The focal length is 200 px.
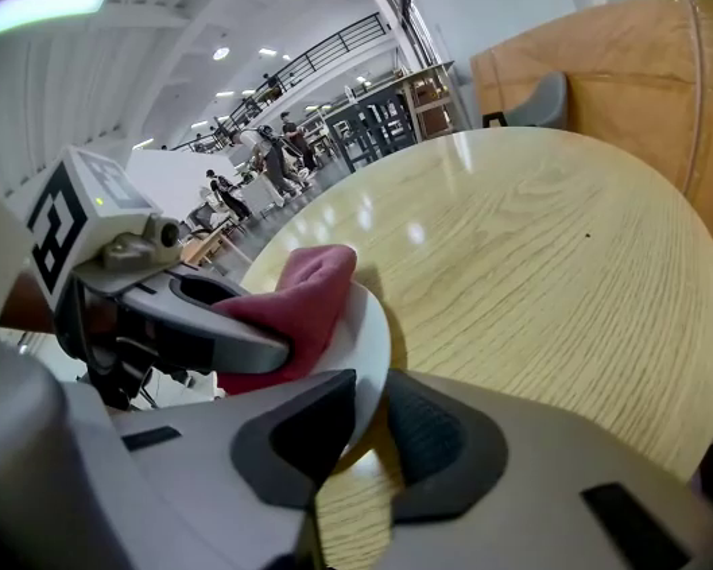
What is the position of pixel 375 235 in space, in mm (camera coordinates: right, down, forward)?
(21, -55, 219)

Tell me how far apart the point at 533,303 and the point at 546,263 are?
0.034m

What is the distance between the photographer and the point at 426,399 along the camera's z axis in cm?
7.2

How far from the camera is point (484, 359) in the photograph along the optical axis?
9.1 cm

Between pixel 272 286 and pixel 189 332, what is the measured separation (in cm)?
17.4

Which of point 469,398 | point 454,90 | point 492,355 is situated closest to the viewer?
point 469,398

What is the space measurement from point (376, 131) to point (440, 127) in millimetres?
1133

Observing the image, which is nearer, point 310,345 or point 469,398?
point 469,398

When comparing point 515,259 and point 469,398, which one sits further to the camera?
point 515,259

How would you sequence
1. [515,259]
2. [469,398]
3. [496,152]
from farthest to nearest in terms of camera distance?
[496,152] → [515,259] → [469,398]

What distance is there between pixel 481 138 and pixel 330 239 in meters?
0.325

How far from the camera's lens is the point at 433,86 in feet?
6.006

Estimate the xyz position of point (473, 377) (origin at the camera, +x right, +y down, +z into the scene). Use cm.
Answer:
(5.8, 4.8, 8.8)

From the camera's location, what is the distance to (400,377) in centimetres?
9.8

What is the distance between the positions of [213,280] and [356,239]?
6.06 inches

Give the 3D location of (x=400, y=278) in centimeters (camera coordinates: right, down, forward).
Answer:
(3.5, -0.5, 15.8)

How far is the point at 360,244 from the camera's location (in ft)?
0.724

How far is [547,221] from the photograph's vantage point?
4.48 inches

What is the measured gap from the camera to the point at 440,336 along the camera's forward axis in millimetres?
112

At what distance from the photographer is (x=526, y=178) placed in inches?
6.04

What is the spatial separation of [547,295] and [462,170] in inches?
8.29

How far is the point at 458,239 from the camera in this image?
152mm
